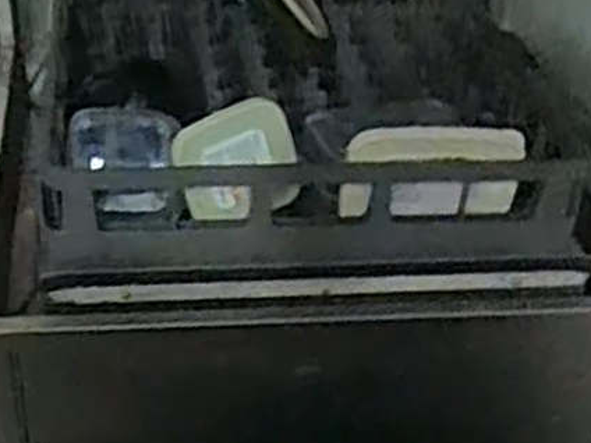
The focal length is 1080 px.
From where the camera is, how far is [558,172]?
977mm

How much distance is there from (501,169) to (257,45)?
0.37 meters

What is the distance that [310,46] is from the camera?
1.21 m

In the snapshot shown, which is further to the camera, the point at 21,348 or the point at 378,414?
the point at 378,414

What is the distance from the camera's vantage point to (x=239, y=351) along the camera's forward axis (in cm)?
94.3

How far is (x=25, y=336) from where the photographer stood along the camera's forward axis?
0.89 metres

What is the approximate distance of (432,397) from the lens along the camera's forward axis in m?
1.01

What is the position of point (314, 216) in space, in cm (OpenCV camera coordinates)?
(1.6, -0.4, 96.1)

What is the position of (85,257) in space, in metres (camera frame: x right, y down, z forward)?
(-0.182, 0.031, 0.927)

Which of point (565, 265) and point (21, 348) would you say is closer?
point (21, 348)

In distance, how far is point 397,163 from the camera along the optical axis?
0.94 metres

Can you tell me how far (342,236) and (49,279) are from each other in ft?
0.86

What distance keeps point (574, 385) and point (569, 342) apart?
52 mm

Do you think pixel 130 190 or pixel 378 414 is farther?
pixel 378 414

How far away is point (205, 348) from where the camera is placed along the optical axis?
3.063 feet

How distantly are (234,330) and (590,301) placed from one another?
1.067 ft

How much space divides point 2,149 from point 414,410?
1.590ft

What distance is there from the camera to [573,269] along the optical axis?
98.8 centimetres

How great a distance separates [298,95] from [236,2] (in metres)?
0.13

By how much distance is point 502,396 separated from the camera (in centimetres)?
101.8

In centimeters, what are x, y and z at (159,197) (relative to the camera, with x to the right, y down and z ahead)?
(-11.6, -2.1, 92.0)
